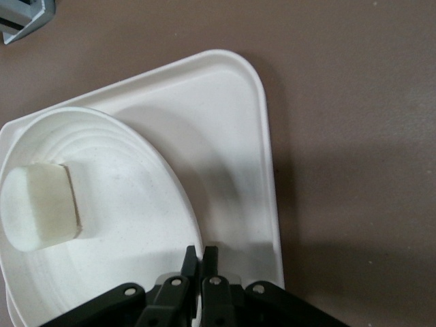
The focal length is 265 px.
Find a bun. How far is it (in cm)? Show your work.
Position in the image: (37, 208)
Edge pixels: (26, 165), (46, 248)
Size in pixels = √((46 − 26)² + (248 − 165)²) = 85 px
Real size ≈ 5.9 cm
Depth = focal length × real size ÷ size in pixels = 265 × 5.9 ÷ 85 = 18.4 cm
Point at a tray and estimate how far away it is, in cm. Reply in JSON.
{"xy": [225, 122], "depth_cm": 16.3}
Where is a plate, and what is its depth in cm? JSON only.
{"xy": [128, 204], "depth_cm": 18.5}
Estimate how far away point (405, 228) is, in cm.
12.2
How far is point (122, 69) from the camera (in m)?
0.208
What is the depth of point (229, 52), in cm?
15.3
